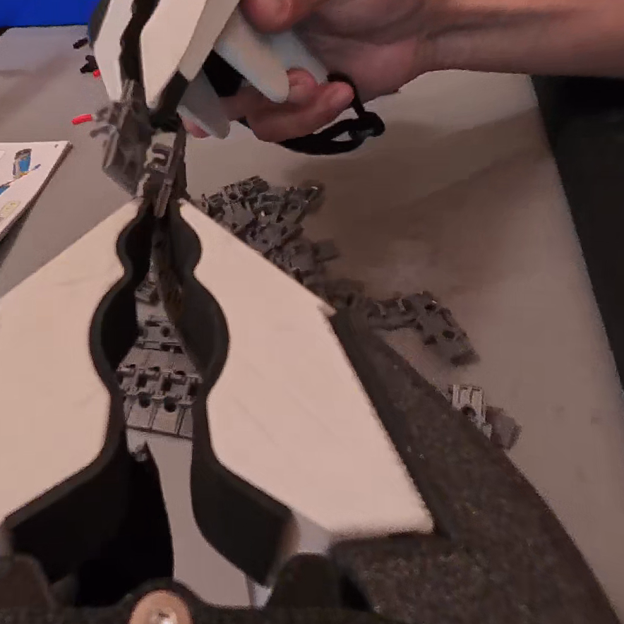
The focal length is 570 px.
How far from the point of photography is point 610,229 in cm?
30.2

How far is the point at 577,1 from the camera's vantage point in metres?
0.311

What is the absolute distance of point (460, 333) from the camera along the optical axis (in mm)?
273

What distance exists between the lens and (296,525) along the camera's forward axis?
69mm

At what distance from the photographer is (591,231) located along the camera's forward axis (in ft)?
1.012

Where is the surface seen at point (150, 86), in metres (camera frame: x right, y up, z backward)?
(-0.045, 0.062, -0.144)

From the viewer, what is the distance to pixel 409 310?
0.286 metres

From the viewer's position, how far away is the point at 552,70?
1.129ft

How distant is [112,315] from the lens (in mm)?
92

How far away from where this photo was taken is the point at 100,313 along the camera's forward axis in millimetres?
89
